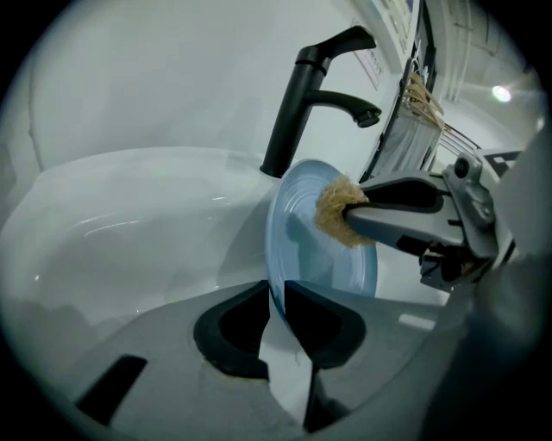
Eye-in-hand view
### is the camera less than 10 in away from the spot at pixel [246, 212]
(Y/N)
Y

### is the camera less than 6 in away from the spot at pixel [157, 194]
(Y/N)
Y

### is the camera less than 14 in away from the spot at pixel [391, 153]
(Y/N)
N

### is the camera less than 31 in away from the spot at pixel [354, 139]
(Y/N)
Y

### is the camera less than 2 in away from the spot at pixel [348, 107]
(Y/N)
N

